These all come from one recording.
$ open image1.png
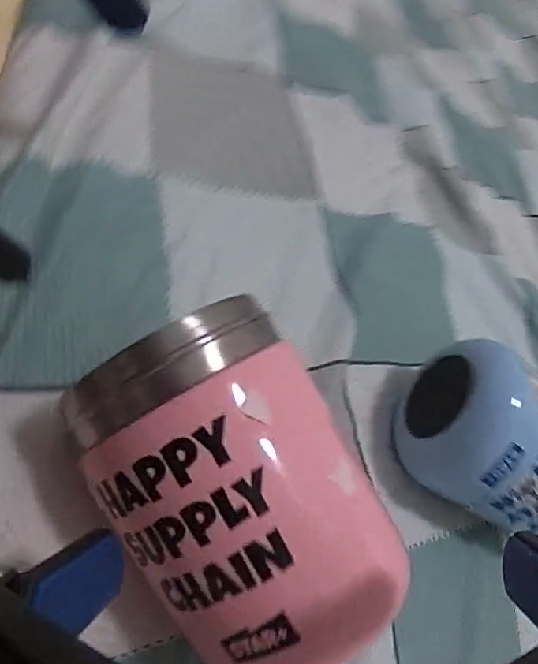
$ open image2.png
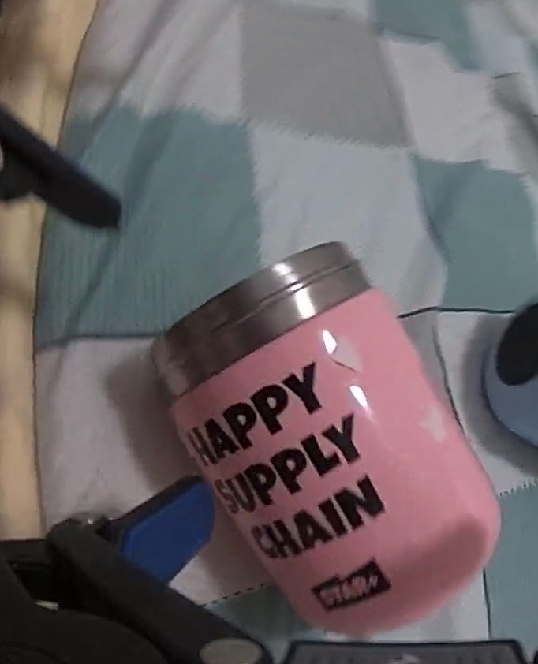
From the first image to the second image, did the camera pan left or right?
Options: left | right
left
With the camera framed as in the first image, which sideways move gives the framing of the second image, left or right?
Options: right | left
left
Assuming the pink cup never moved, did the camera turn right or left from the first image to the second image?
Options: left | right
left
